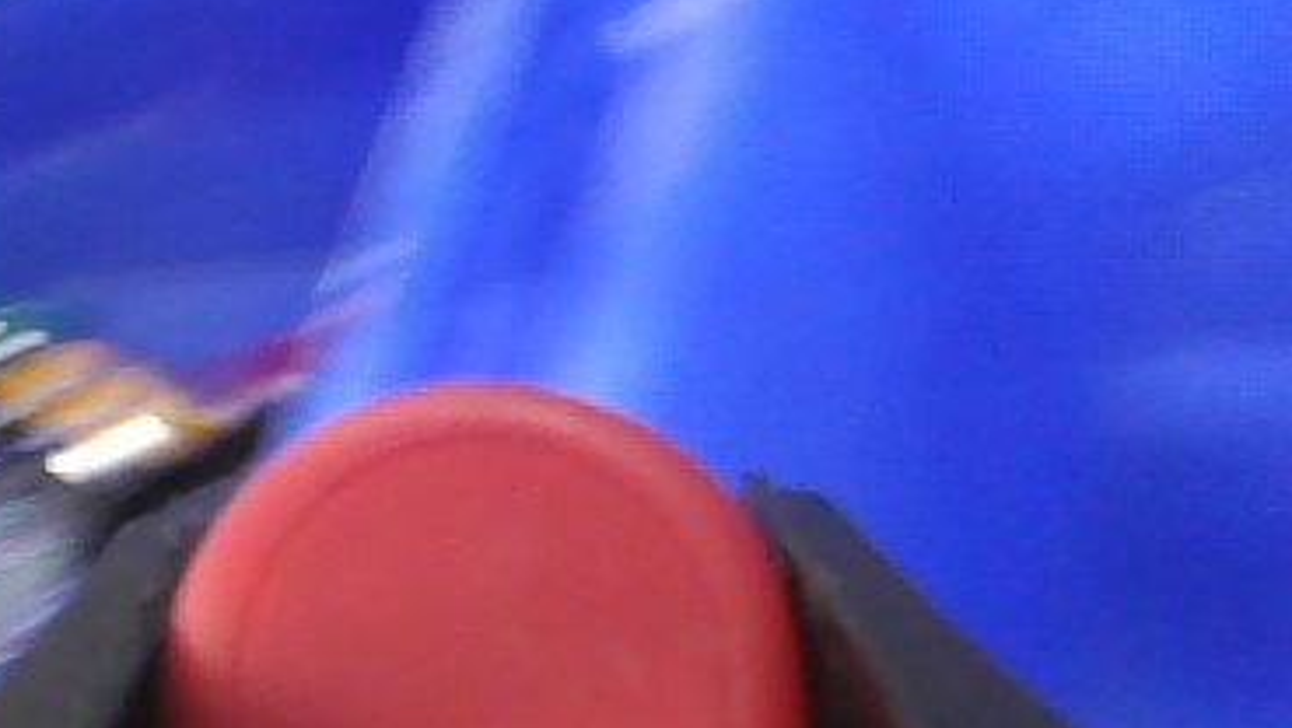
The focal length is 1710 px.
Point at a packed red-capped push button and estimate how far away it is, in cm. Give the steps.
Location: (491, 684)
Opposite edges: (169, 714), (803, 714)
Size in pixels = 803 − 169 = 634 px
Physical size ≈ 3.4 cm
Depth = focal length × physical size / size in pixels = 1710 × 3.4 / 634 = 9.2 cm
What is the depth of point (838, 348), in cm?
27.1
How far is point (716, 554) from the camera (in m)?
0.094
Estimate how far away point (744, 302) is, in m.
0.253
